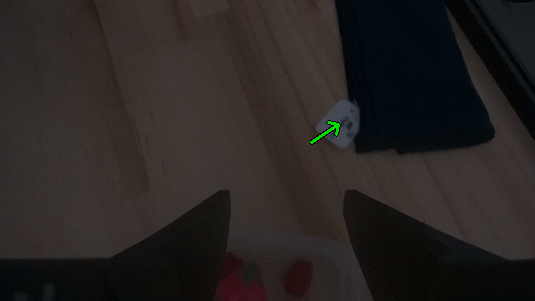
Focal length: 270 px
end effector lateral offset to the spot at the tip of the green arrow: 61 mm right
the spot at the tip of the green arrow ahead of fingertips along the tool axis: 165 mm
